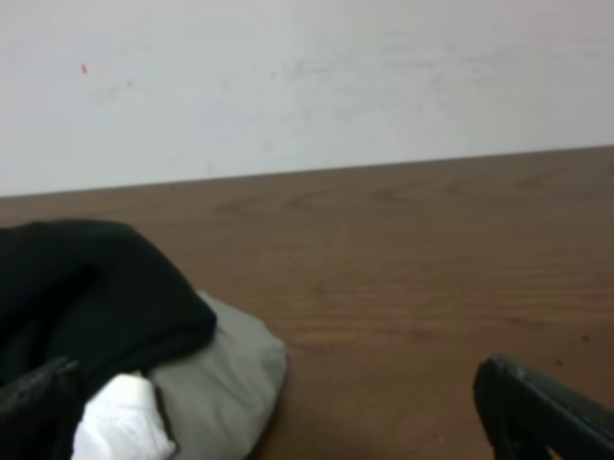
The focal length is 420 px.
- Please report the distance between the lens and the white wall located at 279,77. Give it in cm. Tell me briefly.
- Approximately 55.3 centimeters.
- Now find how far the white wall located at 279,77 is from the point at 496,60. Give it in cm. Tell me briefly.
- Looks like 29.9 centimeters.
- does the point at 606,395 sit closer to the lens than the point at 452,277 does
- yes
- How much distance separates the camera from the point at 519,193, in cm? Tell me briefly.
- Looks like 54.4 centimeters.
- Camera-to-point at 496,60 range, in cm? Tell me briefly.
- About 58.2 centimeters from the camera.
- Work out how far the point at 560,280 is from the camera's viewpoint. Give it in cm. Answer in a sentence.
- That's 39.0 centimeters.
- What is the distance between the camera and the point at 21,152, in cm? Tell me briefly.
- 55.4 centimeters or so.
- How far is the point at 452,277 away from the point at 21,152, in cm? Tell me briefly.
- Around 57.9 centimeters, point to point.
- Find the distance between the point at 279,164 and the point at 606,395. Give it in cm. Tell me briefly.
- Straight line: 45.6 centimeters.
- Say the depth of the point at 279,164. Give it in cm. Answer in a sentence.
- That's 61.3 centimeters.
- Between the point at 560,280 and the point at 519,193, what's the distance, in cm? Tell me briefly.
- Just about 18.4 centimeters.
